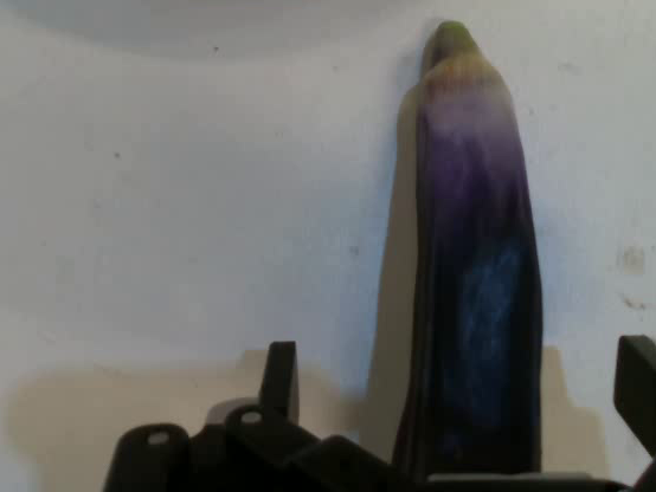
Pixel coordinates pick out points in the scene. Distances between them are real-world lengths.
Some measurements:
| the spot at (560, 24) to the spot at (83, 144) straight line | 0.162 m |
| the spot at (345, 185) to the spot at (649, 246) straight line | 0.100 m |
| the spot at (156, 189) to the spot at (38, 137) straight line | 0.041 m |
